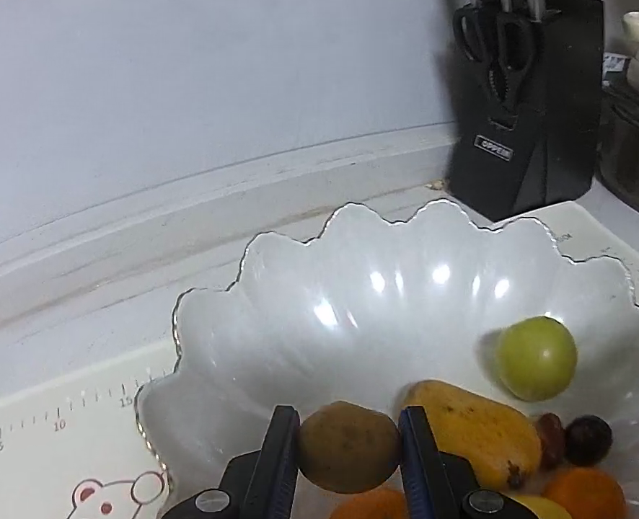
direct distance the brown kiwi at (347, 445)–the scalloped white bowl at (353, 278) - 17.6 centimetres
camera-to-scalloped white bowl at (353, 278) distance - 27.3 centimetres
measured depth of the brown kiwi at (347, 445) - 10.1 centimetres
